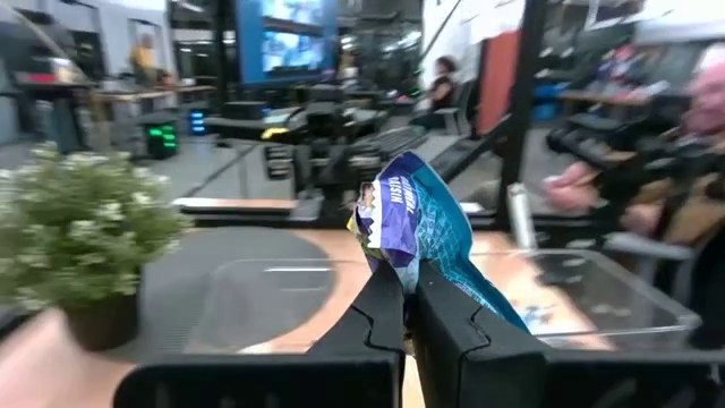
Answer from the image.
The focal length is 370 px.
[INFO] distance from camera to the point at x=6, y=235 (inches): 12.6
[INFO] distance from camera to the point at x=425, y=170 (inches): 4.5
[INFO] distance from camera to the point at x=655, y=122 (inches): 29.2
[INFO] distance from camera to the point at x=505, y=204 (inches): 30.6
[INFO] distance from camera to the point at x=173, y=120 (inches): 165.9
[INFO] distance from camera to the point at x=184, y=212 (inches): 32.4
